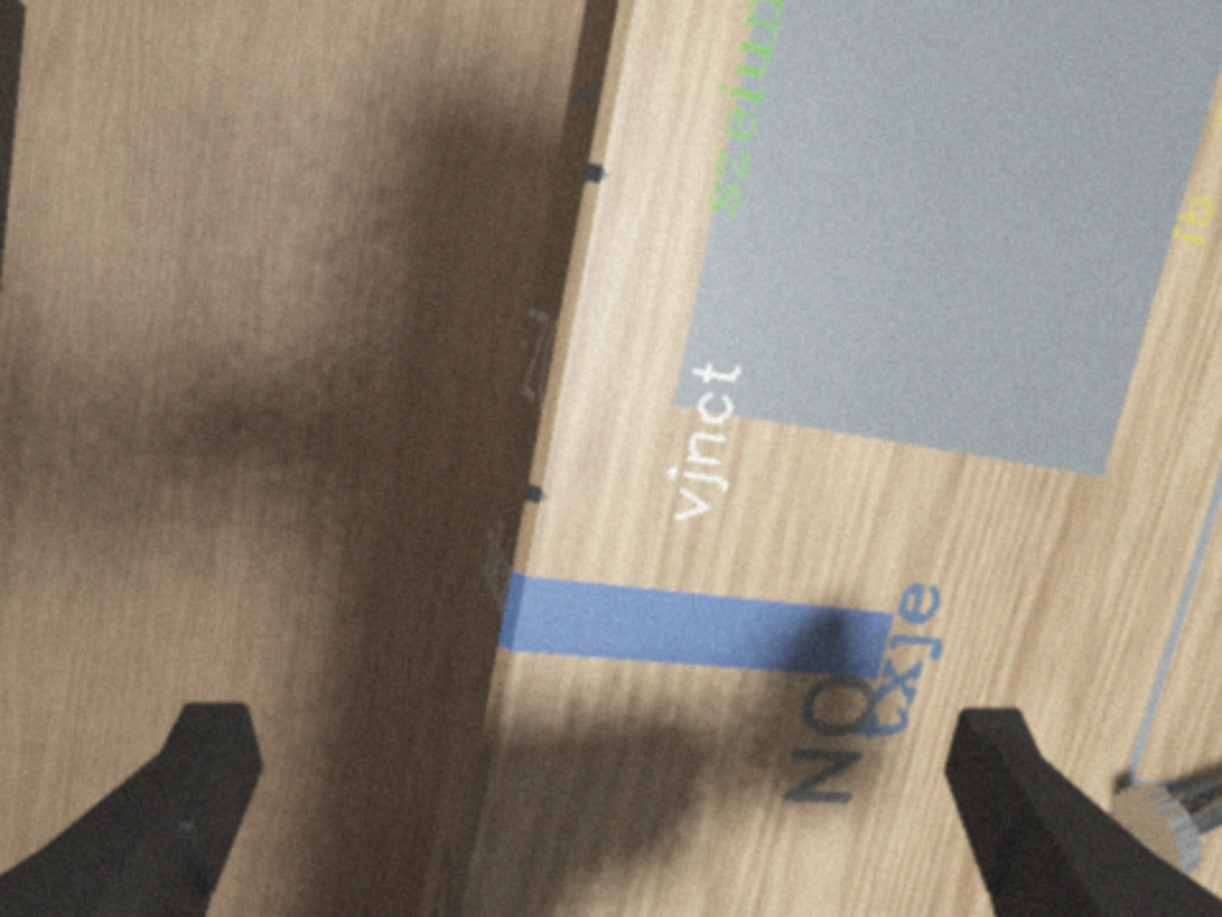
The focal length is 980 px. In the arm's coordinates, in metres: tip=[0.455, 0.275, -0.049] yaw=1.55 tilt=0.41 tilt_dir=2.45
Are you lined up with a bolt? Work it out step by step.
Bolt: pixel (1195, 813)
Going straight down, the gripper lands at: (562, 653)
Gap right in the picture: about 0.134 m
Gap up in the picture: about -0.046 m
Picture right, in the arm's axes = (cos(yaw), sin(yaw)) = (cos(1.55), sin(1.55)) = (0.021, 1.000)
Picture up, in the arm's axes = (-sin(yaw), cos(yaw)) = (-1.000, 0.021)
Move = gap right * picture right + gap up * picture up = 0.134 * (0.021, 1.000) + (-0.046) * (-1.000, 0.021) = (0.049, 0.133) m
Target = tip + move = (0.455, 0.275) + (0.049, 0.133) = (0.504, 0.408) m
Length of the move = sqrt(0.049^2 + 0.133^2) = 0.142 m
Lined up (within 0.02 m)? 0.142 >= 0.02, so no
